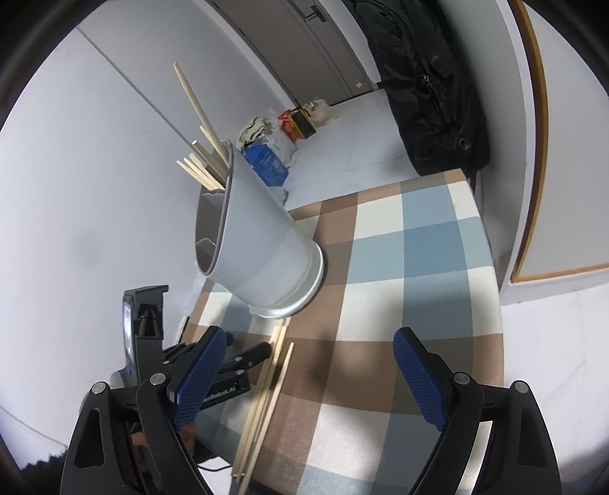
[request] Which sits closer to the camera, the surface at (146, 147) or the surface at (276, 314), in this frame?
[reply] The surface at (276, 314)
[request] Pick the farther one: the surface at (132, 328) or the surface at (407, 299).
[reply] The surface at (407, 299)
[request] Which lies at the greater depth: the surface at (231, 439) or the surface at (353, 65)?
[reply] The surface at (353, 65)
[request] Depth estimate for the surface at (122, 252), please. (in inches)
[reply] 30.6 in
[request] how far the surface at (276, 314) from the surface at (407, 299)
(in inches)
[reply] 5.5 in
